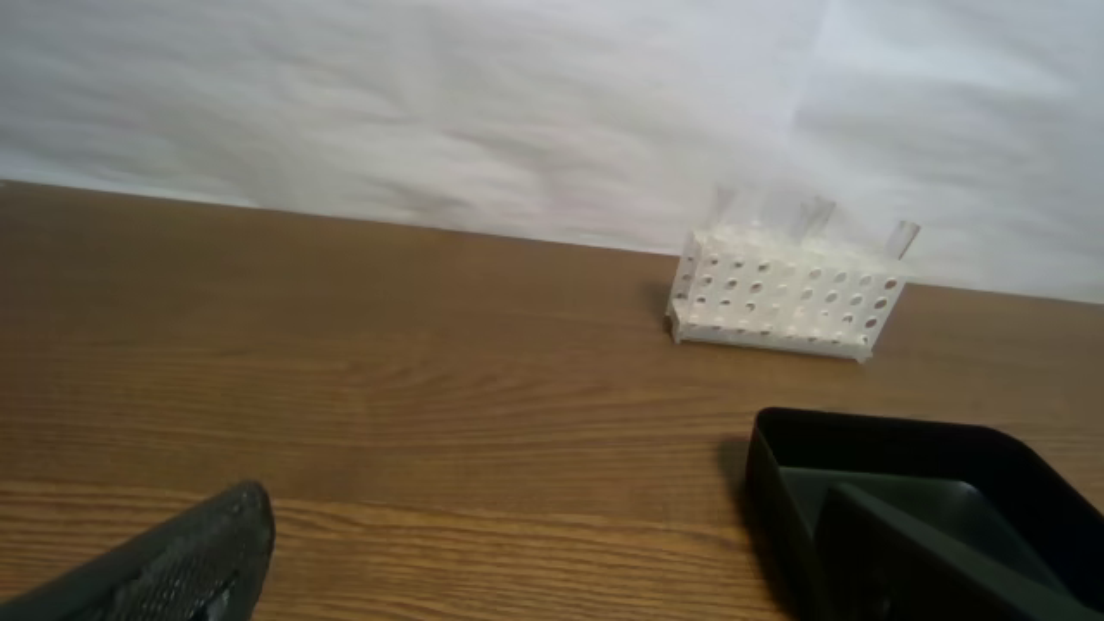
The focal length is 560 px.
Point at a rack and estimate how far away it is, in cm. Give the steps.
Pixel: (785, 295)
Opposite edges: (681, 264), (902, 286)
Span in pixels = √((902 − 681)² + (286 − 264)²) = 222 px
Physical span ≈ 18.4 cm
Distance from the camera = focal length × physical span / span in pixels = 560 × 18.4 / 222 = 46.4 cm
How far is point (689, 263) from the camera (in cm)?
47.7
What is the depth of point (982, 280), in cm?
68.2
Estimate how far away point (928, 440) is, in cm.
35.8
